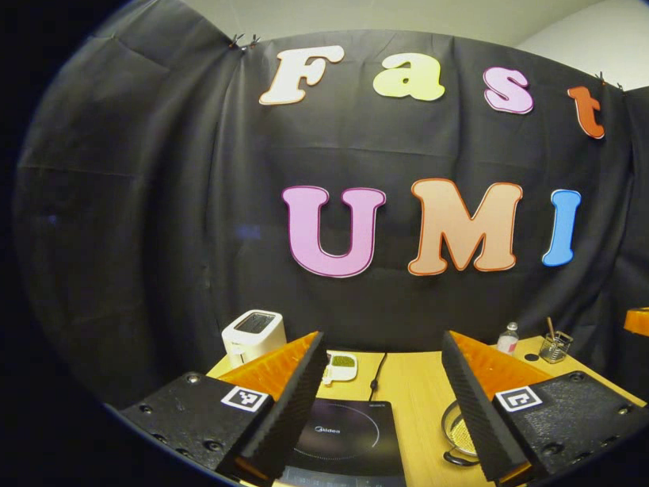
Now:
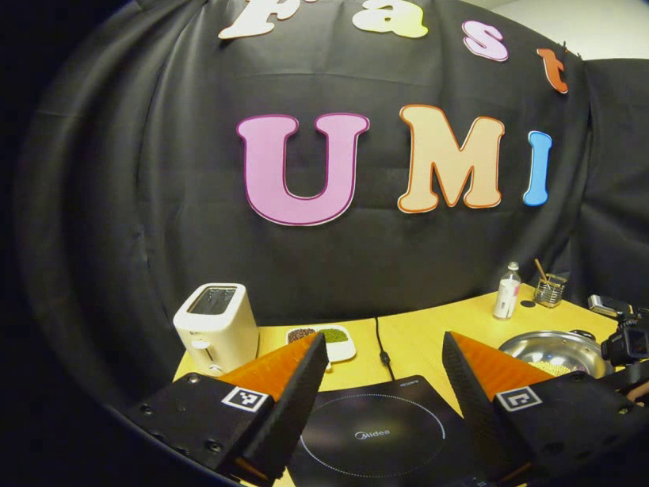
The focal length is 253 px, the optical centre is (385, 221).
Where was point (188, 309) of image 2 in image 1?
[235, 327]
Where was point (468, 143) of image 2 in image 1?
[480, 212]
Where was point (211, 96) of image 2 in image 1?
[259, 164]
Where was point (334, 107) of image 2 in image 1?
[358, 181]
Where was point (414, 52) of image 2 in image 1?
[430, 118]
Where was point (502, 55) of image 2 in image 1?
[526, 106]
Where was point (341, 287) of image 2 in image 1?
[361, 326]
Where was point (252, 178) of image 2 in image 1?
[294, 236]
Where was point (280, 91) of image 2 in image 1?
[313, 164]
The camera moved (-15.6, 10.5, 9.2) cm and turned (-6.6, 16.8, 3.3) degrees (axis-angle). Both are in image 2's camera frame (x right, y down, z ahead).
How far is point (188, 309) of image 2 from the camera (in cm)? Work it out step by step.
Match in image 1: (235, 327)
Lens distortion: too large to triangulate
Depth by eye ≈ 34.2 cm
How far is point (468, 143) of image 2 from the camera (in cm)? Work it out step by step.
Match in image 1: (480, 212)
Lens distortion: too large to triangulate
Depth by eye ≈ 60.4 cm
